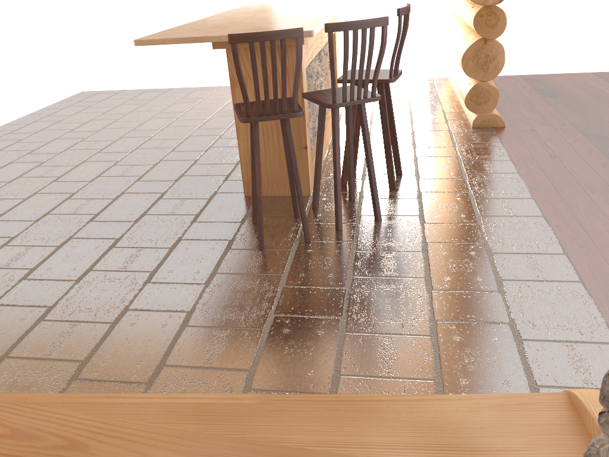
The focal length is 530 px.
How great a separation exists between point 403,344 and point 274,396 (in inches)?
30.4

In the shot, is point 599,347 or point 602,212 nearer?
point 599,347

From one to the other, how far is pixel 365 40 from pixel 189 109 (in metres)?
4.44

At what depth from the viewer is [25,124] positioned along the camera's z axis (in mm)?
6937

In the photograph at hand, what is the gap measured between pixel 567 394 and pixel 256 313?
1.50m

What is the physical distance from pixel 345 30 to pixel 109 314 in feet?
6.72

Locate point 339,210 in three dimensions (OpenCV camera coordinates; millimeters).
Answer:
(236, -121, 3523)

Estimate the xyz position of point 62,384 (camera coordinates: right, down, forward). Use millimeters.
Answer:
(-1093, 703, 2384)

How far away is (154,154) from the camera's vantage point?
5.38 metres

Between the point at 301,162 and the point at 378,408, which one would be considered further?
the point at 301,162

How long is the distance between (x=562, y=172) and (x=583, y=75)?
3972 mm

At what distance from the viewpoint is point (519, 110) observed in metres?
5.94

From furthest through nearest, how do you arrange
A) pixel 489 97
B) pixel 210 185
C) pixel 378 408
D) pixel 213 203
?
pixel 489 97
pixel 210 185
pixel 213 203
pixel 378 408

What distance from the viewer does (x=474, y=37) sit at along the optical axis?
17.2 ft

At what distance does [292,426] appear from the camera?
1824 mm

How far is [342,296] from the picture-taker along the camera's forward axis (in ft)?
9.38

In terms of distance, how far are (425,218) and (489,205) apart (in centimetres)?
50

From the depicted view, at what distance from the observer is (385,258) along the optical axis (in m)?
3.19

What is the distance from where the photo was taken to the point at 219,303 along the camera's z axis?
288cm

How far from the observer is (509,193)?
12.9 ft

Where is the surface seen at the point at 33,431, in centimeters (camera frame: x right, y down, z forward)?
(-81, 61, 158)

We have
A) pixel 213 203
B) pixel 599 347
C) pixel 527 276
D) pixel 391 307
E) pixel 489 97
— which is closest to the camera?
pixel 599 347

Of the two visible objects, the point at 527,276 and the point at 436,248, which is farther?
the point at 436,248
